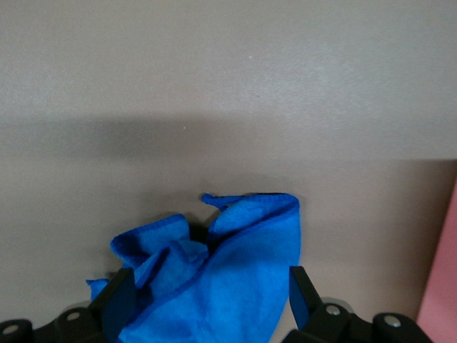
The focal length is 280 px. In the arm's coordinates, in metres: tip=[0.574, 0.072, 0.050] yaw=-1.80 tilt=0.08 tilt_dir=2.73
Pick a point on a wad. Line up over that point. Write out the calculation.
Wad: pixel (214, 279)
Spot straight below the gripper: (216, 239)
Gap right in the picture ≈ -0.001 m
Gap up in the picture ≈ -0.024 m
Picture right, in the arm's axes = (cos(yaw), sin(yaw)) = (cos(-1.80), sin(-1.80)) = (-0.227, -0.974)
Picture up, in the arm's axes = (-sin(yaw), cos(yaw)) = (0.974, -0.227)
Move = gap right · picture right + gap up · picture up = -0.001 · (-0.227, -0.974) + (-0.024) · (0.974, -0.227) = (-0.023, 0.006) m
New position = tip + move = (0.574, 0.072) + (-0.023, 0.006) = (0.551, 0.078) m
Length of the move = √((-0.023)² + 0.006²) = 0.024 m
Lined up already (within 0.02 m)? 0.024 ≥ 0.02, so no
